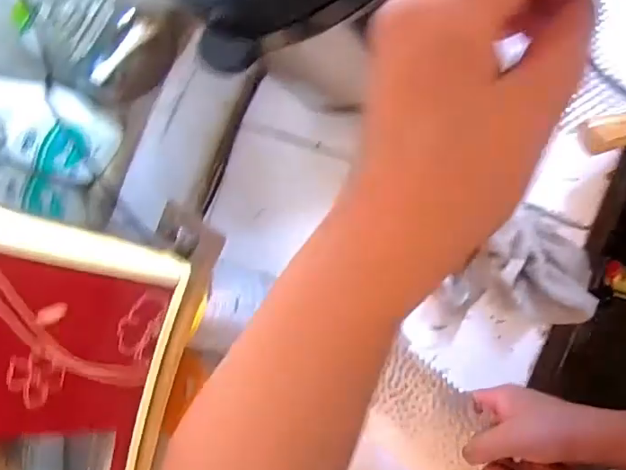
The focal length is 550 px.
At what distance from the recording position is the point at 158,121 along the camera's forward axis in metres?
0.69

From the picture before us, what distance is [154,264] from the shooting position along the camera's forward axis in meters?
0.50

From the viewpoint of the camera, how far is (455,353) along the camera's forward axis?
0.52 meters

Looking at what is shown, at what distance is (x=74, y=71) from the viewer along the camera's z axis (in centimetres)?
61.9

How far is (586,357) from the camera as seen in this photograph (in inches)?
46.13

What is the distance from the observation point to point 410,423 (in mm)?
435

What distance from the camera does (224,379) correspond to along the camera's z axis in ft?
0.70

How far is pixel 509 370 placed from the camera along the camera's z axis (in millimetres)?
487
